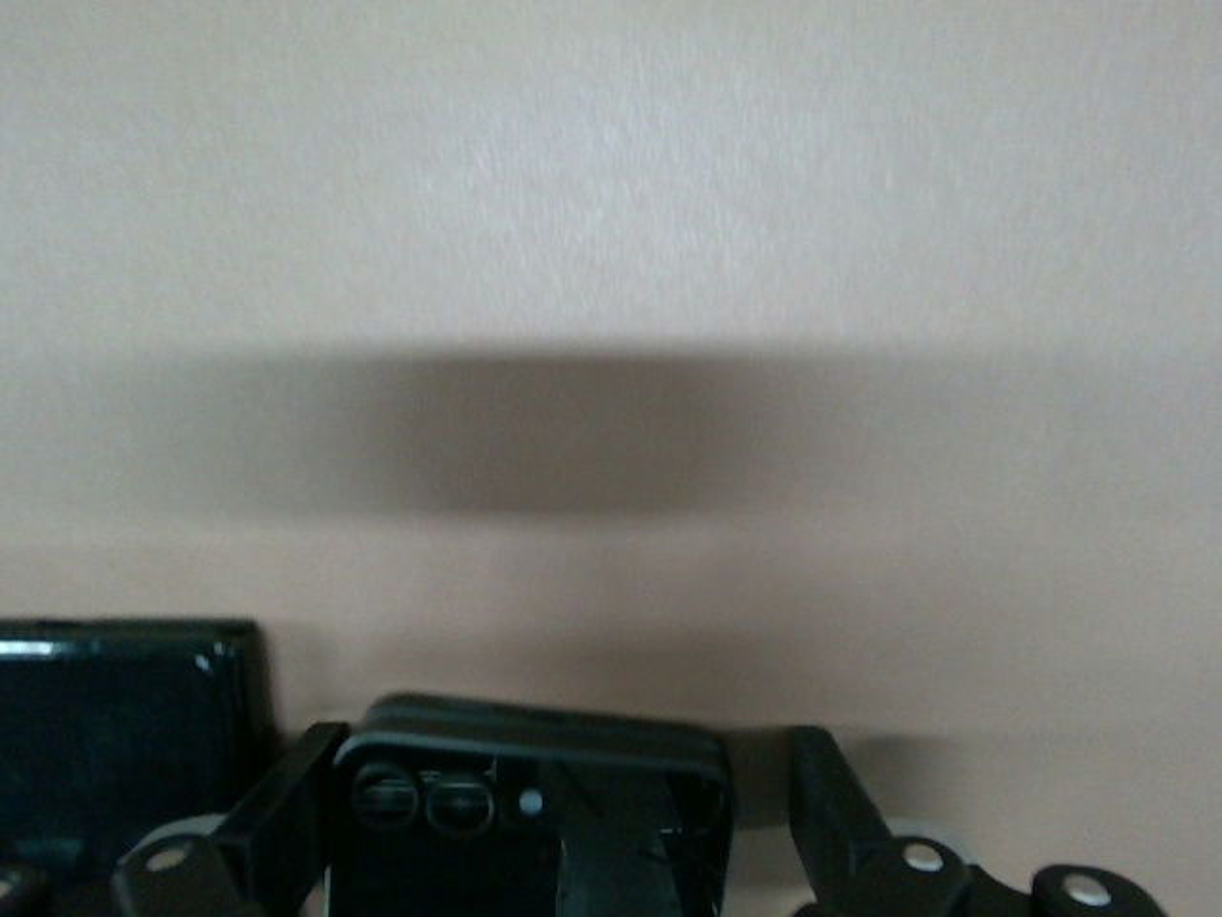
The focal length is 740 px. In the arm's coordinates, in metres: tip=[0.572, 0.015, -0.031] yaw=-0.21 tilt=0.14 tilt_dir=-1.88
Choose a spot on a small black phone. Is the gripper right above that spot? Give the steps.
Small black phone: at (535, 812)
Spot straight below the gripper: (570, 746)
Offset right in the picture ≈ -0.003 m
Offset up in the picture ≈ 0.011 m (measured in the arm's xy plane; from this camera angle, the point appears below the landing spot)
Picture right, in the arm's axes = (cos(yaw), sin(yaw)) = (cos(-0.21), sin(-0.21)) = (0.978, -0.208)
Picture up, in the arm's axes = (-sin(yaw), cos(yaw)) = (0.208, 0.978)
Move = offset right × picture right + offset up × picture up = -0.003 × (0.978, -0.208) + 0.011 × (0.208, 0.978) = (-0.001, 0.011) m
Target = tip + move = (0.572, 0.015) + (-0.001, 0.011) = (0.571, 0.026) m
Length of the move = √((-0.001)² + 0.011²) = 0.011 m
Lined up (within 0.02 m)? 0.011 < 0.02, so yes
